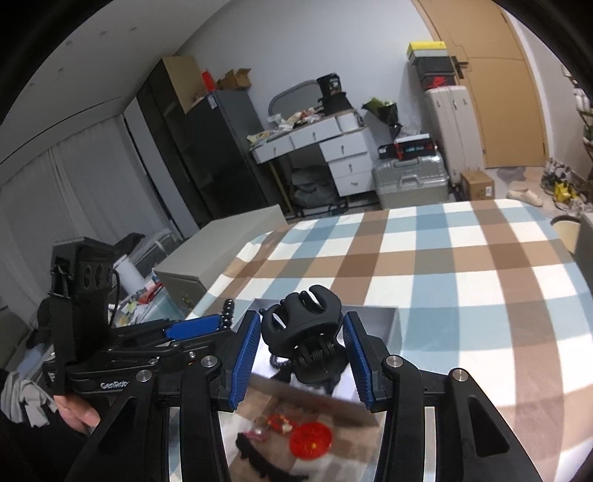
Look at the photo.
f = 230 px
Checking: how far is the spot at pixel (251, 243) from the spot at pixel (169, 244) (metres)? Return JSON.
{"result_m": 1.4}
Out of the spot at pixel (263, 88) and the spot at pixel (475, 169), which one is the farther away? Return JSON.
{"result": "spot at pixel (263, 88)"}
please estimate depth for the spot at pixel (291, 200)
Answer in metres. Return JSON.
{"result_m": 2.1}
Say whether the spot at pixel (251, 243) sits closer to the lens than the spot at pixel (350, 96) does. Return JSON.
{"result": true}
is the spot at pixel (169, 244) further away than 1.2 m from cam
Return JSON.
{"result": true}
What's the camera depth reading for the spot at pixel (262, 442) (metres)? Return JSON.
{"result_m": 0.2}
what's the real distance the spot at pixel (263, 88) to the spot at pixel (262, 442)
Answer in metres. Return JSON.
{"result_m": 2.5}
